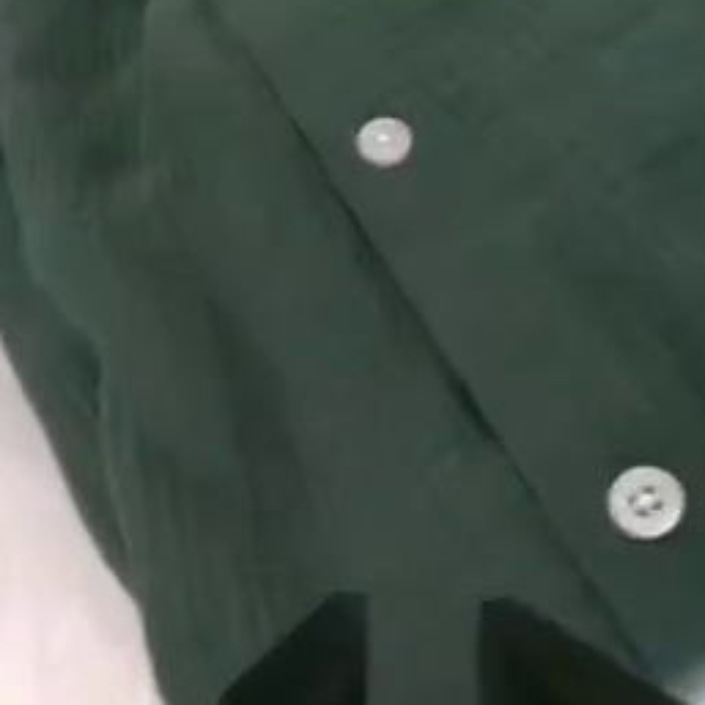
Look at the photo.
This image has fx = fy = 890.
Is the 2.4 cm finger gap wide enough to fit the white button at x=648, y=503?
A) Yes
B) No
A
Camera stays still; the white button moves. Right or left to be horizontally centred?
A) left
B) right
A
